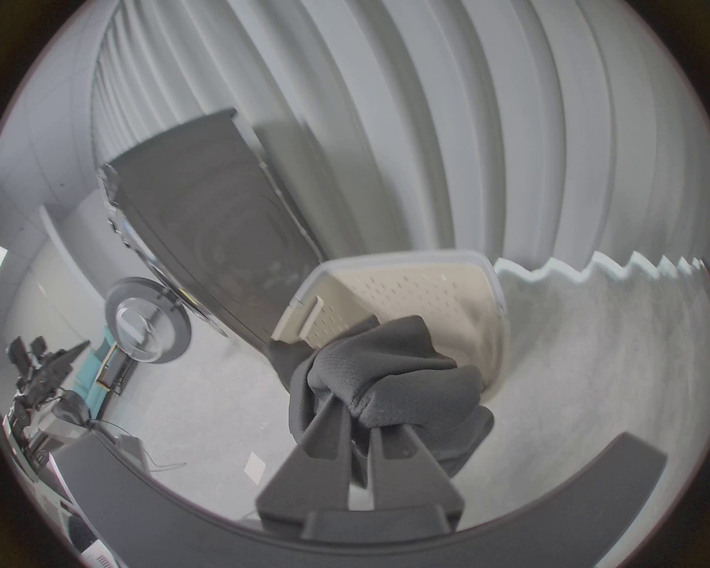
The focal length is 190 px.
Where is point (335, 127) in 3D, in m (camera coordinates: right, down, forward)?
(-0.063, -0.477, 0.485)

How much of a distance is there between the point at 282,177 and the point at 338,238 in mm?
334

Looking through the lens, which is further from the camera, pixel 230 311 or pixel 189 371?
pixel 189 371

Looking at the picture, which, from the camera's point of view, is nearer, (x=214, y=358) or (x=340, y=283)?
(x=340, y=283)

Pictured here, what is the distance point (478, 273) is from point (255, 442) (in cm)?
86.8

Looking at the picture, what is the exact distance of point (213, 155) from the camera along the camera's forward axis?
36.6 cm

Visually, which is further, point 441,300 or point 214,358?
point 214,358

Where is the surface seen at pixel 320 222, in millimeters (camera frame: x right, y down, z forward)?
(-142, -245, 748)

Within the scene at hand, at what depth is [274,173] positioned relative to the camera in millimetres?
565

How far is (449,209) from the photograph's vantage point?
587mm

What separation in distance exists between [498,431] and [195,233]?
0.861 m

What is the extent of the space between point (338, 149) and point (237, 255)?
43.7 cm

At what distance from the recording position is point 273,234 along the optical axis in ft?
1.798

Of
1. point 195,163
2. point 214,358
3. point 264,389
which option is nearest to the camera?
point 195,163

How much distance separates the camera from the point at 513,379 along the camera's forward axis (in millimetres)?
396

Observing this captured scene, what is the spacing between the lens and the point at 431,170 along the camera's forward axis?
49.3cm

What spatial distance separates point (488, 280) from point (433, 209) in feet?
1.258

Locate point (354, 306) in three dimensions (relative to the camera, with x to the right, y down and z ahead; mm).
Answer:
(-4, 62, 533)

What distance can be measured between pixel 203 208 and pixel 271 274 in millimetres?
260

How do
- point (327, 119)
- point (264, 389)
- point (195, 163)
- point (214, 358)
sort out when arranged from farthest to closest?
point (214, 358) > point (264, 389) > point (327, 119) > point (195, 163)

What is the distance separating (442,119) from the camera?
390 millimetres

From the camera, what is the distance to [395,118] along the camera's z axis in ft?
1.324

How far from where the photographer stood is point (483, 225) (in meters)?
0.520
